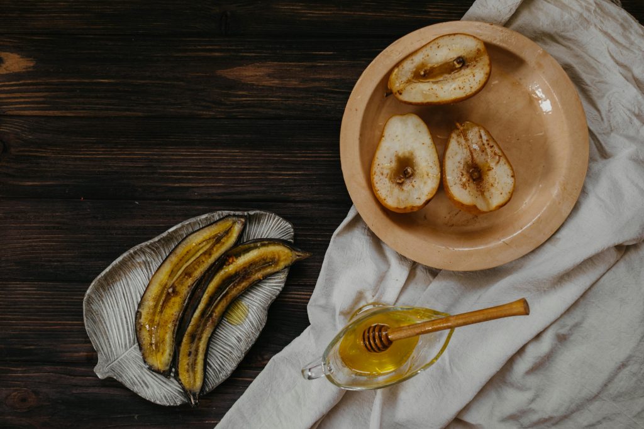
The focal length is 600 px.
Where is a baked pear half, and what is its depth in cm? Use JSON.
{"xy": [443, 71], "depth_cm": 59.1}
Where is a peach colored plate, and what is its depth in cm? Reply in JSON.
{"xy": [512, 122], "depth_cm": 62.1}
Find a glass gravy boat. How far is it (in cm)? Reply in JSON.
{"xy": [382, 365], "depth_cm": 59.2}
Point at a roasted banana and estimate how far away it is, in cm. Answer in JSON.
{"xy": [220, 298], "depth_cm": 63.6}
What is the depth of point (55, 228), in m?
0.673
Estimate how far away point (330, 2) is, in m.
0.664
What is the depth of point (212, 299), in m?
0.638
